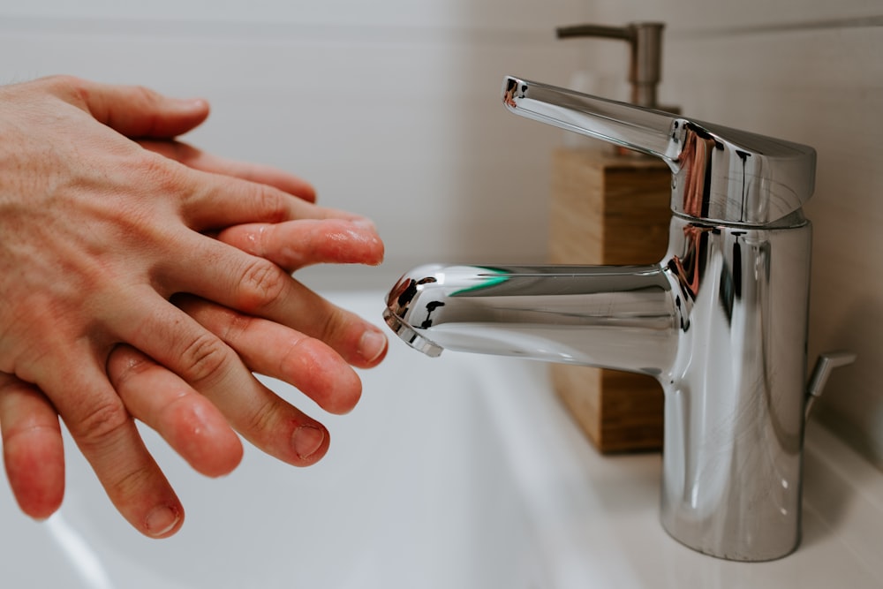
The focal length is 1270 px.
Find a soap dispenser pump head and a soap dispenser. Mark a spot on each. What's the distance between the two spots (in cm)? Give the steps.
Soap dispenser pump head: at (639, 54), depth ≈ 53.5 cm
Soap dispenser: at (613, 234), depth ≈ 49.3 cm
Offset across the image ≈ 8.0 cm
Depth offset = 53.5 − 49.3 = 4.2 cm
Total distance = √(offset across the image² + depth offset²) = √(8.0² + 4.2²) = 9.0 cm
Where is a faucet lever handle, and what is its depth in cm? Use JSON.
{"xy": [688, 153], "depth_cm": 40.4}
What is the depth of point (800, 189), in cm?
40.4
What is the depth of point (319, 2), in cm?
70.7
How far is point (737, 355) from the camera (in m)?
0.417
